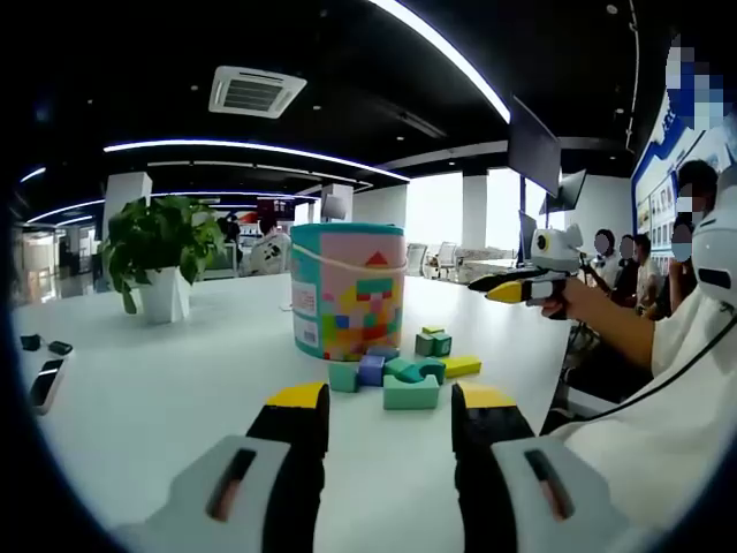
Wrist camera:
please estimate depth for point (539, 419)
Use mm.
I'd say 198 millimetres.
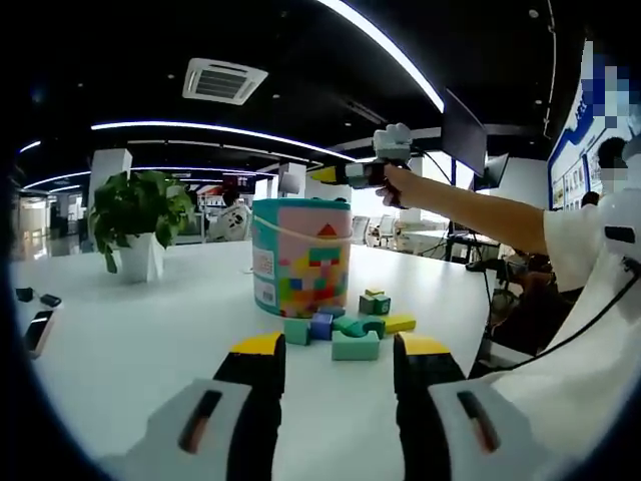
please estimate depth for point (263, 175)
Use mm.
I'd say 5885 millimetres.
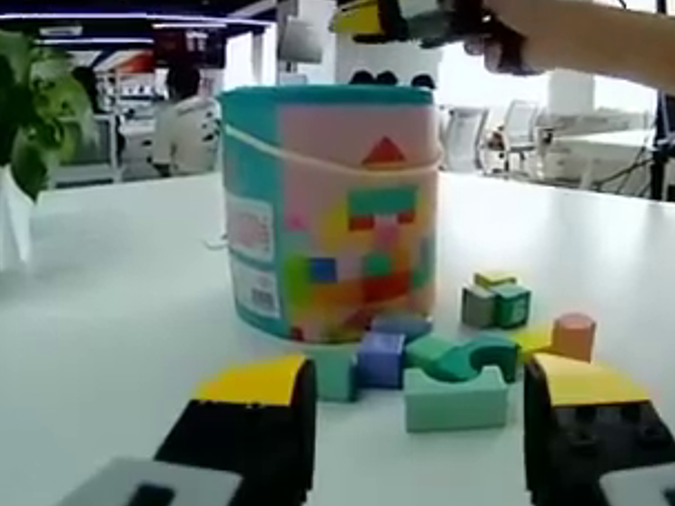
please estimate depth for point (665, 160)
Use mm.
I'd say 950 millimetres.
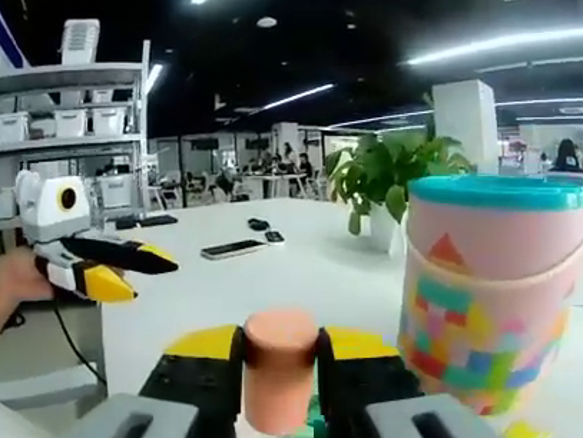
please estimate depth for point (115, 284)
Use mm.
I'd say 204 millimetres.
